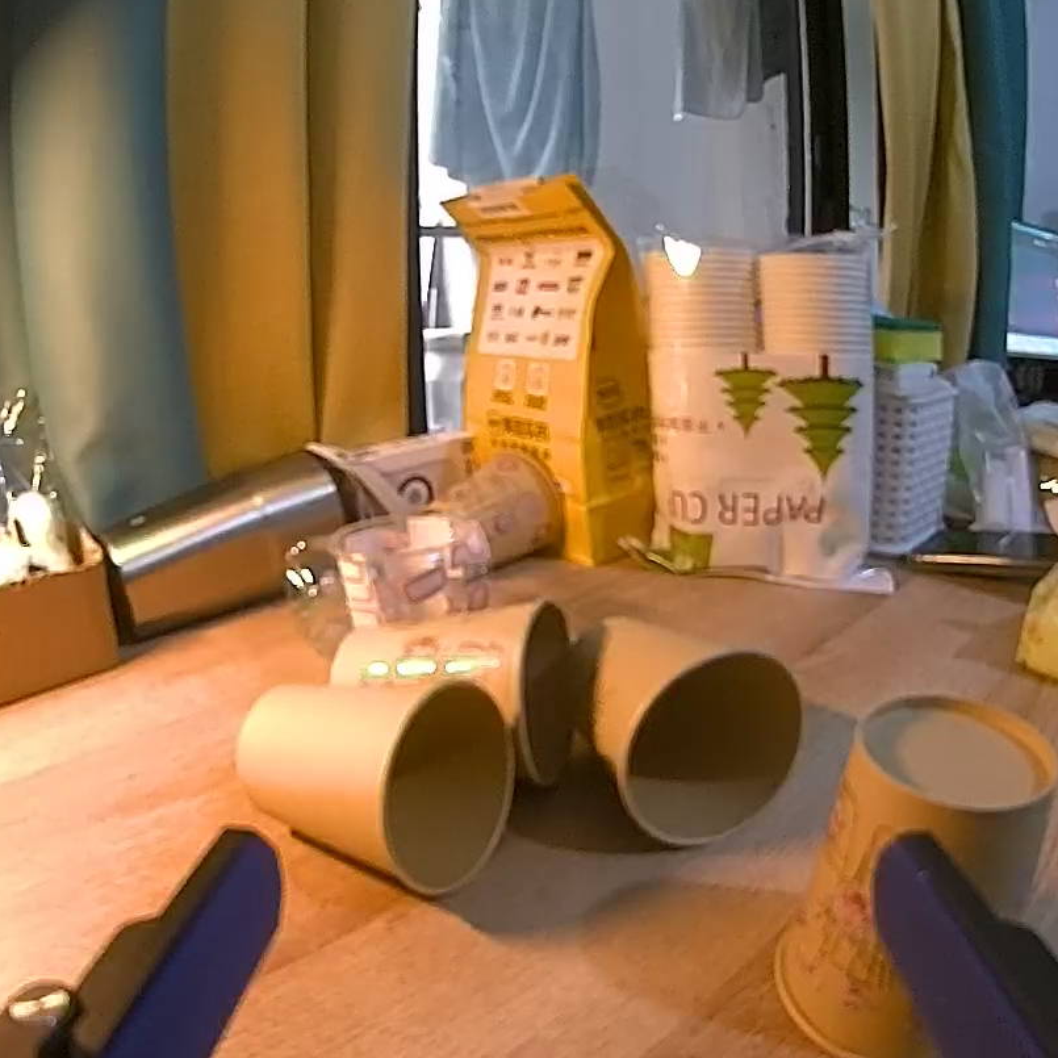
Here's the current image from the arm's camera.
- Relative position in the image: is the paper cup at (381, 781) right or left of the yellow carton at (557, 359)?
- Left
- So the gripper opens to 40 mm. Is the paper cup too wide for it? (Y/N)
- Y
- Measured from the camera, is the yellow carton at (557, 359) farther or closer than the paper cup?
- Farther
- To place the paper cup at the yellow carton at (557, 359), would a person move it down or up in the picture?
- Up
